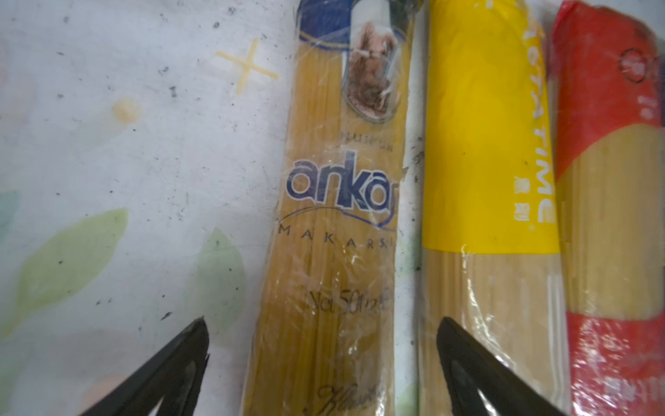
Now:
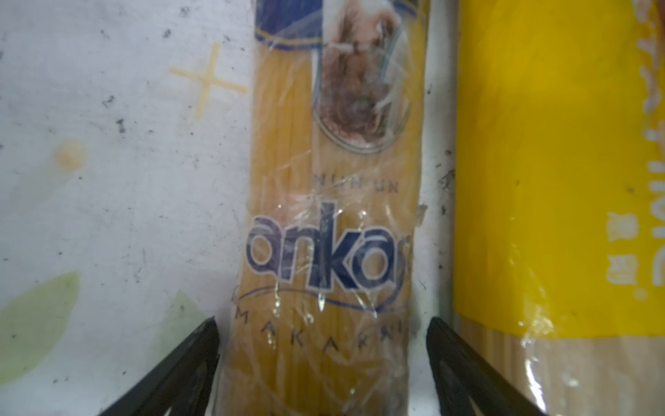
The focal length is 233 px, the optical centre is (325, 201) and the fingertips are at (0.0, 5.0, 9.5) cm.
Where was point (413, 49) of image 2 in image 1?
[404, 61]
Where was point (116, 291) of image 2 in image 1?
[161, 226]
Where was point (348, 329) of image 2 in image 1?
[362, 235]
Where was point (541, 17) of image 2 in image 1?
[478, 54]
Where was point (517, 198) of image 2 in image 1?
[463, 164]
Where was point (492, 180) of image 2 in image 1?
[448, 154]
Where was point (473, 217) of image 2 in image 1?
[436, 180]
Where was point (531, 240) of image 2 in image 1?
[471, 192]
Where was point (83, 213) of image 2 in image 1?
[135, 159]
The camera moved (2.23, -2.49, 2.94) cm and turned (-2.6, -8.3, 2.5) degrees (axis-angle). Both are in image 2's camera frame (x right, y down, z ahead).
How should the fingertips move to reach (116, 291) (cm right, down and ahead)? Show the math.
Match in image 1: (161, 226)
Lens distortion: small
Corrected for the turn = (161, 226) rotated by (2.6, 8.3, -2.5) degrees = (209, 220)
Shift in x = 209 - 116 = 93 px
Pixels from centre = 209 - 325 = -116 px
Depth = (focal length × move right - pixels from centre × move ahead) / shift = (233 × 2.23 - (-116) × 2.94) / 93 = (519.59 - (-341.04)) / 93 = 860.63 / 93 = 9.3 cm
Right of the camera ≈ -8.3 cm
Down from the camera ≈ 3.3 cm
Offset = (right, down, depth) - fingertips = (-8.3, 3.3, 9.3) - (0.0, 5.0, 9.5) = (-8.3, -1.7, -0.2) cm
Between the fingers? no
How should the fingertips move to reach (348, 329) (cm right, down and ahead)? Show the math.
Match in image 1: (362, 235)
Lens distortion: small
Corrected for the turn = (362, 235) rotated by (2.6, 8.3, -2.5) degrees = (399, 223)
Shift in y = 223 - 329 = -106 px
Pixels from centre = 223 - 201 = 22 px
Depth = (focal length × move down - pixels from centre × move ahead) / shift = (233 × (-2.49) - 22 × 2.94) / (-106) = (-580.17 - 64.68) / (-106) = -644.85 / (-106) = 6.1 cm
Right of the camera ≈ 0.6 cm
Down from the camera ≈ 3.1 cm
Offset = (right, down, depth) - fingertips = (0.6, 3.1, 6.1) - (0.0, 5.0, 9.5) = (0.6, -1.9, -3.4) cm
Between the fingers? no
